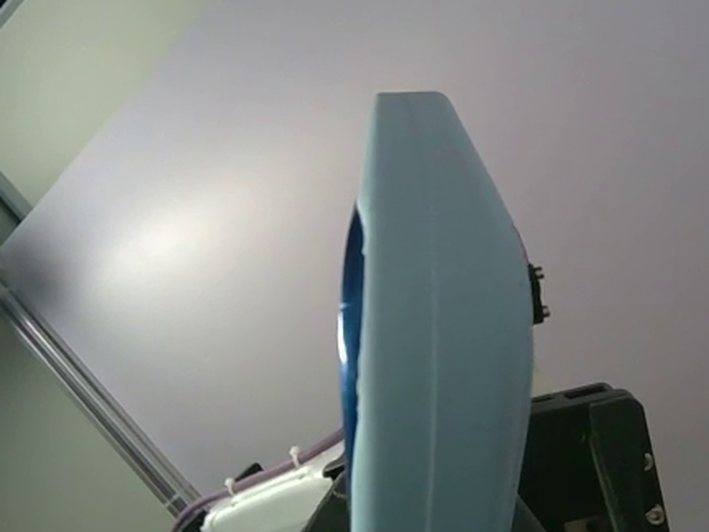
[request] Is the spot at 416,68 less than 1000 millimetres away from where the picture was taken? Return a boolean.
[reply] true
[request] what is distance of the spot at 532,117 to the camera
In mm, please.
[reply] 747 millimetres
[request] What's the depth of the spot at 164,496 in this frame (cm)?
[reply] 90.8 centimetres
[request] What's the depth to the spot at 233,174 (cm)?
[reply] 85.2 centimetres
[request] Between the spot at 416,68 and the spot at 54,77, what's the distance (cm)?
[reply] 52.9 centimetres
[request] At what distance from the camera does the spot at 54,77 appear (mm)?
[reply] 957 millimetres
